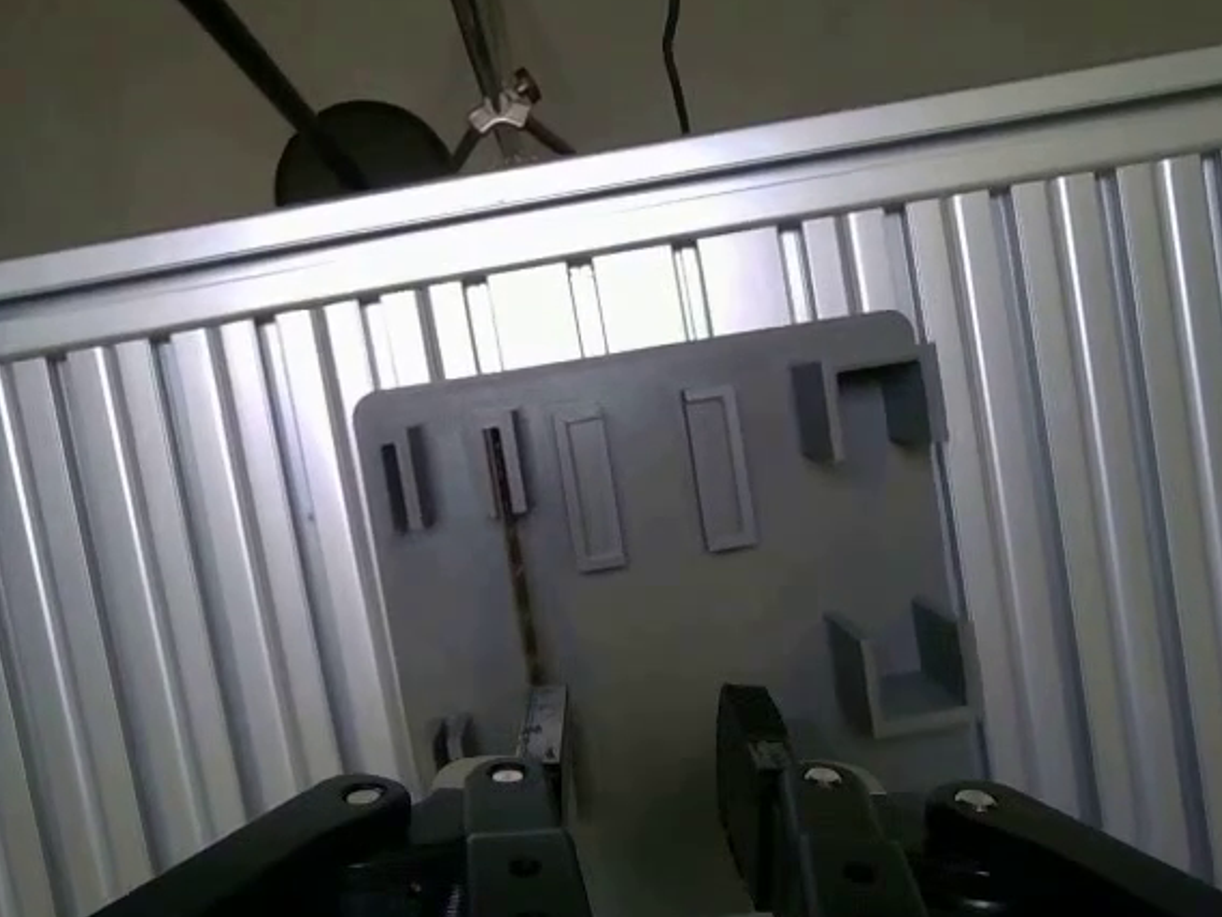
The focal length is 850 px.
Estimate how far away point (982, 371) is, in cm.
31.7
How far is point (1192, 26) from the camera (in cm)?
106.9
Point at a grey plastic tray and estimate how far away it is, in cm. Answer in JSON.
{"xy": [728, 500], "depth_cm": 30.6}
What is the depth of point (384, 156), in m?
1.040
